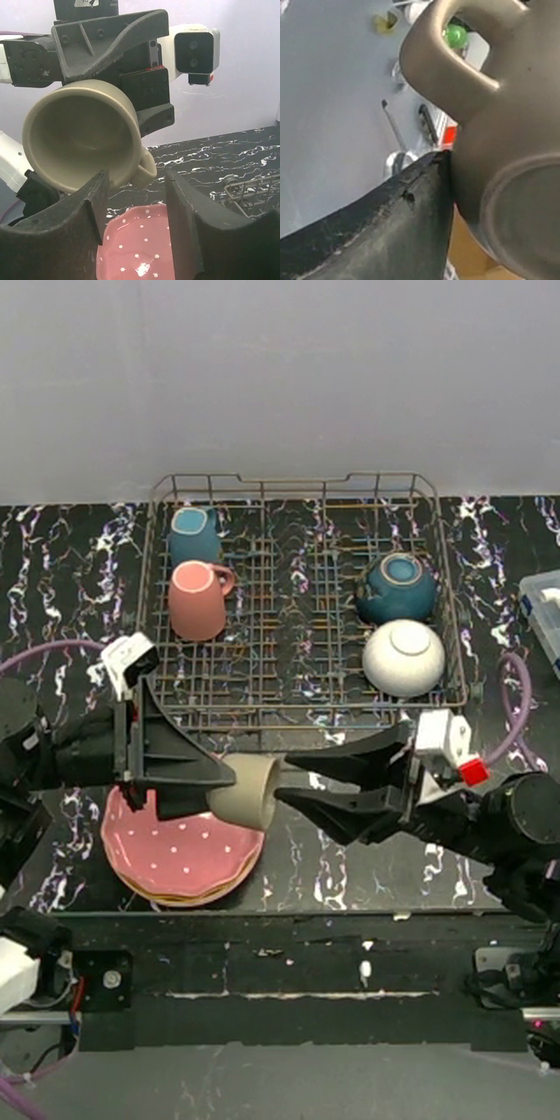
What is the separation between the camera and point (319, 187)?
2.293 feet

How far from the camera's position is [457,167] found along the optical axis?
139 millimetres

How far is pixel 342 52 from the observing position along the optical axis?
75.0 centimetres

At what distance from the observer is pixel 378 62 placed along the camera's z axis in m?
0.836

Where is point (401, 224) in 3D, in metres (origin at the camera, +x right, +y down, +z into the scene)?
(-0.002, 0.014, 0.112)

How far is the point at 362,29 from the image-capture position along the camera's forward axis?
797mm

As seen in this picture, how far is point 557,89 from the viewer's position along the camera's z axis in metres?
0.122

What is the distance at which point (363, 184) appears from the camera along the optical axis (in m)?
0.794

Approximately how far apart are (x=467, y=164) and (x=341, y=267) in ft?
0.167

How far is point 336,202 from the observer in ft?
2.407

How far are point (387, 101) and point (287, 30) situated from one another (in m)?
0.229

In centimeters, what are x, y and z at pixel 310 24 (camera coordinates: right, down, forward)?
(-10.7, -11.9, 68.4)

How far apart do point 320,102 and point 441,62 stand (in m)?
0.585

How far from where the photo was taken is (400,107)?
885mm

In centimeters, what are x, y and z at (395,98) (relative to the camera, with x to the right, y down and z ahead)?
(-2.8, -5.6, 87.1)

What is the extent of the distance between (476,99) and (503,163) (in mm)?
15
